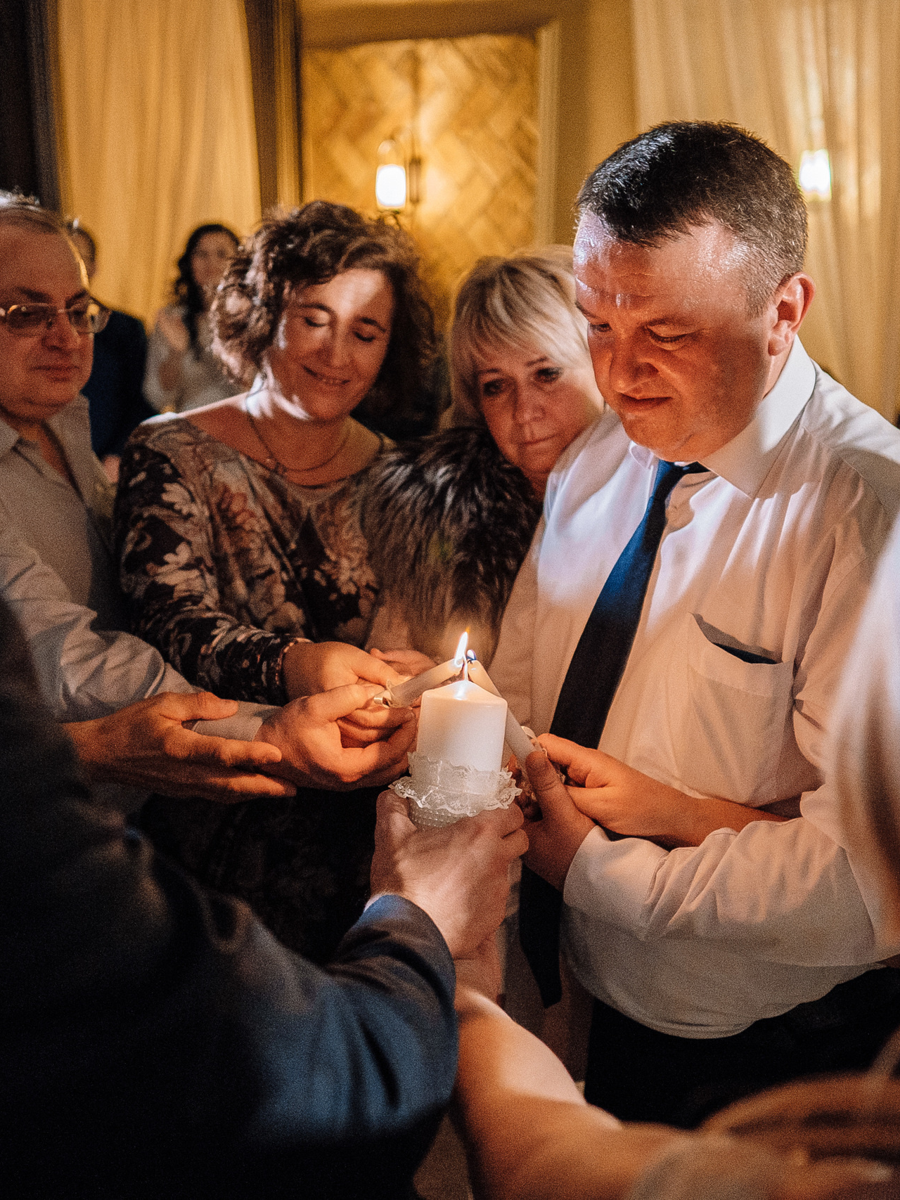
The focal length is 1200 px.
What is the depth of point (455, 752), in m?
0.88
